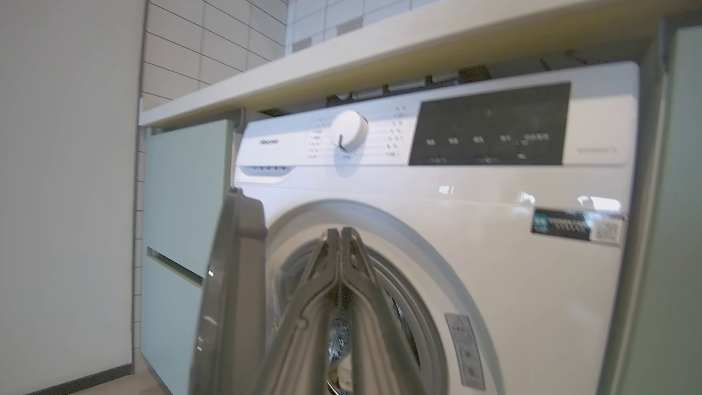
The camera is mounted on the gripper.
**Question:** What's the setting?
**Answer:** A laundry area with tiled walls

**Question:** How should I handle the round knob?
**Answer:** Grip it lightly around the edge and turn it gently, without pulling on it.

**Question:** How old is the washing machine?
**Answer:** I can't tell its age from the photo.

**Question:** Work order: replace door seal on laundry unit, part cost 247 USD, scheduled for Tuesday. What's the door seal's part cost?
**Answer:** 247 USD

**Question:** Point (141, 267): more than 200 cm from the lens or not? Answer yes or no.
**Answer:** no

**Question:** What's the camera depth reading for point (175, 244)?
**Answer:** 73.0 cm

